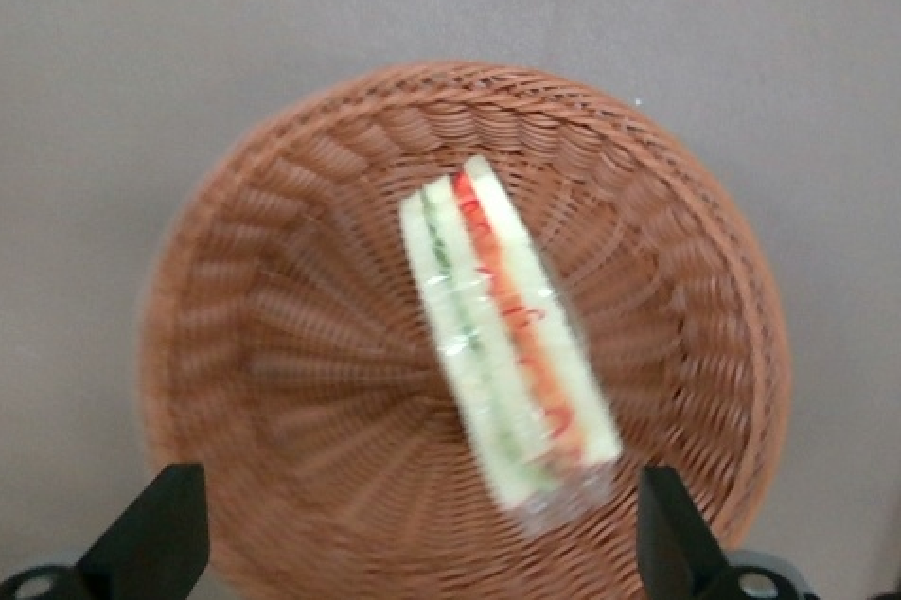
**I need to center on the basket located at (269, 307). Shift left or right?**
Left.

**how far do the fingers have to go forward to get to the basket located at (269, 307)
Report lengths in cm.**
20.7 cm.

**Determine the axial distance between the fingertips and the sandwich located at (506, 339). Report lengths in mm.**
112 mm.

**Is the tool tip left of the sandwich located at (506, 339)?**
Yes.

